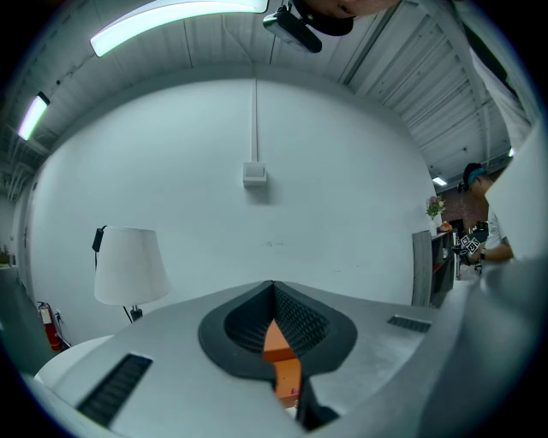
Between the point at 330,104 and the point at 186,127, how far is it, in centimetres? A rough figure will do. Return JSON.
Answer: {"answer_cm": 94}
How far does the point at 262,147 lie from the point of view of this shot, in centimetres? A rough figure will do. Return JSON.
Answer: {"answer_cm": 53}
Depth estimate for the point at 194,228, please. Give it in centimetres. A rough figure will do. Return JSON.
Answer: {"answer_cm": 42}
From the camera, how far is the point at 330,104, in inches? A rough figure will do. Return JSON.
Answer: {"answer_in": 28}
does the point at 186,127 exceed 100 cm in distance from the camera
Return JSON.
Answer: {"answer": false}
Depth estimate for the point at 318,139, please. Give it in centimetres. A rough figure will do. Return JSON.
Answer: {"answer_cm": 60}
